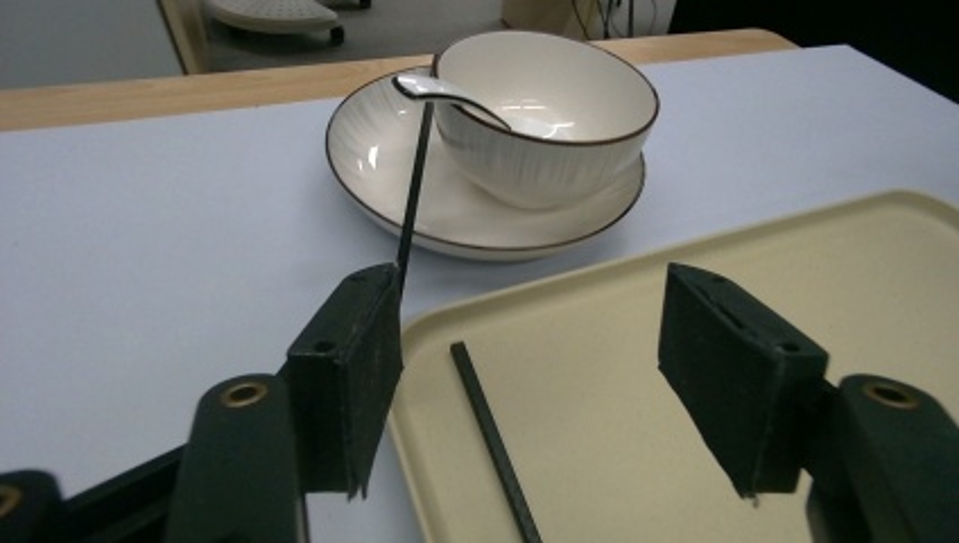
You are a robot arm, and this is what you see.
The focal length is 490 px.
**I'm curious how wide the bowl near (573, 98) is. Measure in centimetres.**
10.8 cm.

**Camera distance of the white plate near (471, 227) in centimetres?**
26.5 cm.

